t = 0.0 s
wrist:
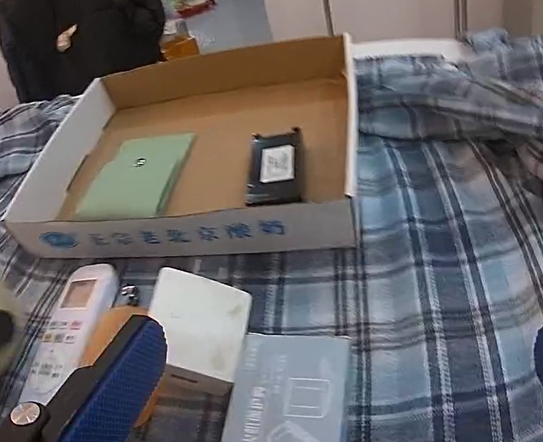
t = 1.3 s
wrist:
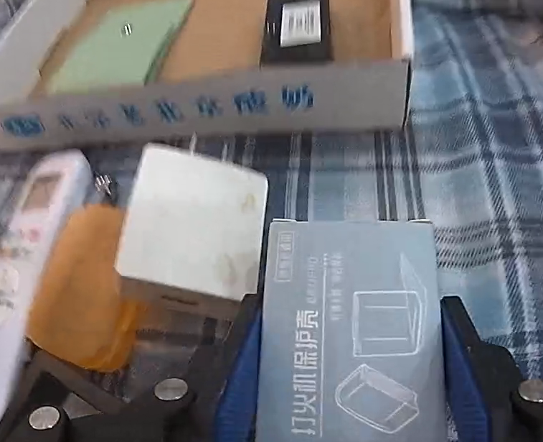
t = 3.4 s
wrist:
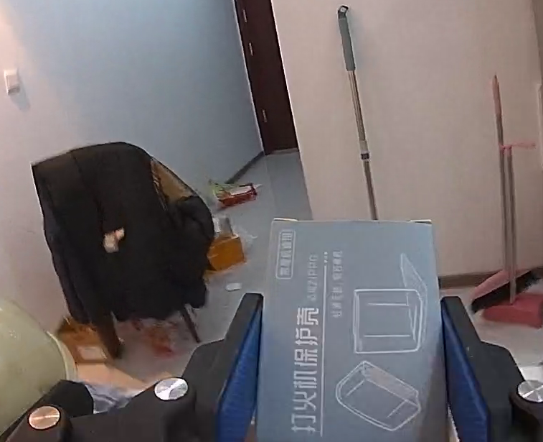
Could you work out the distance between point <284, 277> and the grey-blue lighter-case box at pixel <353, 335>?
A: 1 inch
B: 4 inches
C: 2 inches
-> A: 1 inch
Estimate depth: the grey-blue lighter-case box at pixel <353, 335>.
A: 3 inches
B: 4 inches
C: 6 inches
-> B: 4 inches
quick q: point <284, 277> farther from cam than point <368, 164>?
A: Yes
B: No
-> B: No
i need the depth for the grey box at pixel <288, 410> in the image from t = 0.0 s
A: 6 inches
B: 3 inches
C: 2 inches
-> A: 6 inches
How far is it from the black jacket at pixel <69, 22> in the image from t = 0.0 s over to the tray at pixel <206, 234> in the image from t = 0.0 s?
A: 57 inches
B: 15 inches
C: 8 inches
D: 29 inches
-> A: 57 inches
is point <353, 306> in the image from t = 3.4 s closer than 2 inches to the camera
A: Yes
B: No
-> B: No
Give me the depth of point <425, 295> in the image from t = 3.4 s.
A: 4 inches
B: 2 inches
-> A: 4 inches
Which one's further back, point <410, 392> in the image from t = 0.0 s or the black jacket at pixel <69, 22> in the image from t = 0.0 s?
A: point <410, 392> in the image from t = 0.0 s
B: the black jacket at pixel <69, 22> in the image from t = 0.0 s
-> B: the black jacket at pixel <69, 22> in the image from t = 0.0 s
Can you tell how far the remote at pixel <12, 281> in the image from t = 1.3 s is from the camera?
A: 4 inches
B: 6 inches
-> B: 6 inches
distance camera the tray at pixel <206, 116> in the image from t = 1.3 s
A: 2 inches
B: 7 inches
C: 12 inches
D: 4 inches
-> B: 7 inches
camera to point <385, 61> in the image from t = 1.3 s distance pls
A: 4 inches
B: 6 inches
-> B: 6 inches
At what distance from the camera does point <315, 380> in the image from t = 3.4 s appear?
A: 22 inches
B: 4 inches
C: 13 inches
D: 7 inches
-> B: 4 inches
